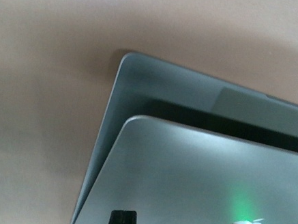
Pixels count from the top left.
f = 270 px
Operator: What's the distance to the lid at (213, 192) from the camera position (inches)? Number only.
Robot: 9
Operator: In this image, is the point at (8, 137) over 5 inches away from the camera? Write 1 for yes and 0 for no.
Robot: 1
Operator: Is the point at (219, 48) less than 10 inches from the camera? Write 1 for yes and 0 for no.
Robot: 1
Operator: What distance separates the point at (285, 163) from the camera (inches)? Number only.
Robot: 8
